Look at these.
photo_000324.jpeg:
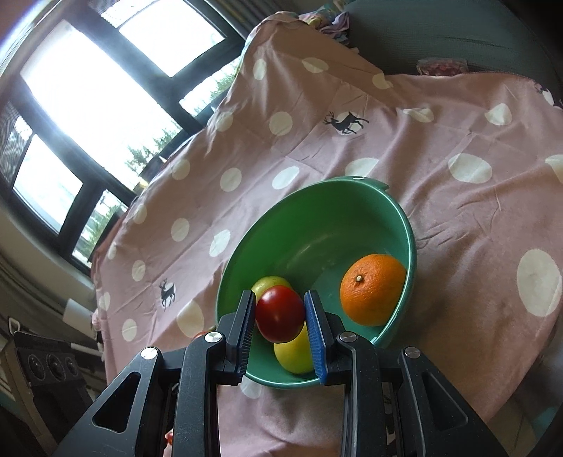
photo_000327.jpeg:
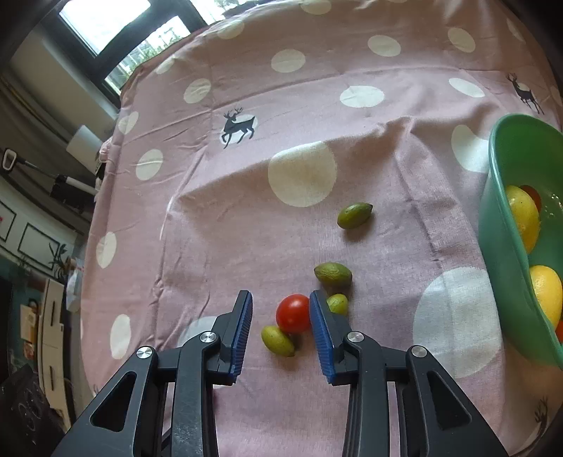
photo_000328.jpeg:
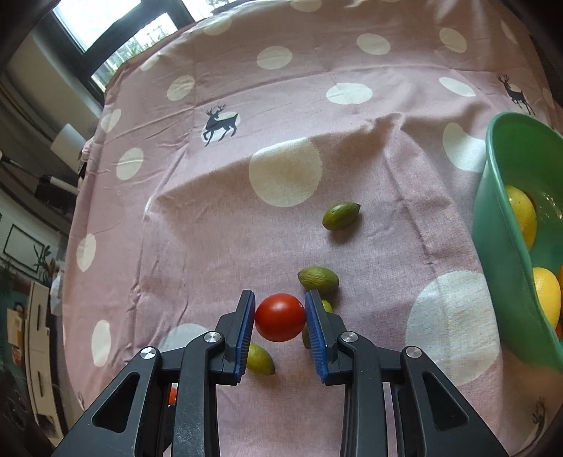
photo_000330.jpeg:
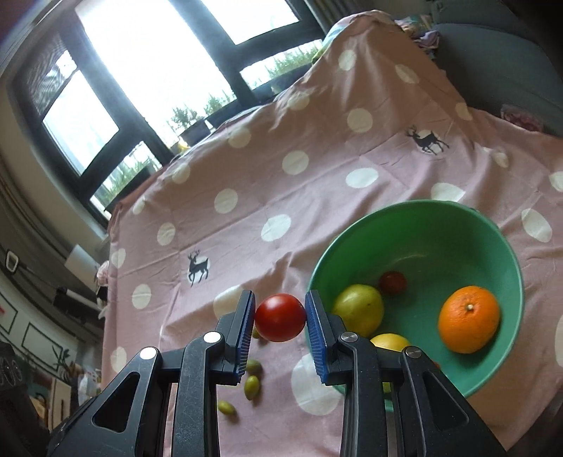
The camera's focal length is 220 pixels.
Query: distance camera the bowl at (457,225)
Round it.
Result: 17 centimeters
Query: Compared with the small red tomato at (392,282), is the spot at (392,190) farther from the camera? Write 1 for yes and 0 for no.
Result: 1
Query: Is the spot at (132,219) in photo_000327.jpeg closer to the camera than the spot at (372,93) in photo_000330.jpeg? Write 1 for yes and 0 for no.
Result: 1
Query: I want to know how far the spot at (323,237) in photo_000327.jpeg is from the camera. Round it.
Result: 18 centimeters
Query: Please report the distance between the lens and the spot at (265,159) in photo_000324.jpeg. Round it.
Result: 52 centimeters
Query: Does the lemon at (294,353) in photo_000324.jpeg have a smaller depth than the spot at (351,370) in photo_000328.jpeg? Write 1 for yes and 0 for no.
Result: 0
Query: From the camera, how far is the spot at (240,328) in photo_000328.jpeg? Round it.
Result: 8 centimeters
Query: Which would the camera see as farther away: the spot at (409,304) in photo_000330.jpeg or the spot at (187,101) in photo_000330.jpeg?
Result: the spot at (187,101) in photo_000330.jpeg
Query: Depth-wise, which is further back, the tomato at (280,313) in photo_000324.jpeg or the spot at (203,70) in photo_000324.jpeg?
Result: the spot at (203,70) in photo_000324.jpeg
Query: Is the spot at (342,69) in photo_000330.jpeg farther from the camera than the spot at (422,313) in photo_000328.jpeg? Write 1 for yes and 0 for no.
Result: 1
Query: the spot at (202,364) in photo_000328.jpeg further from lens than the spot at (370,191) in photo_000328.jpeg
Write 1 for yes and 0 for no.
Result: 0
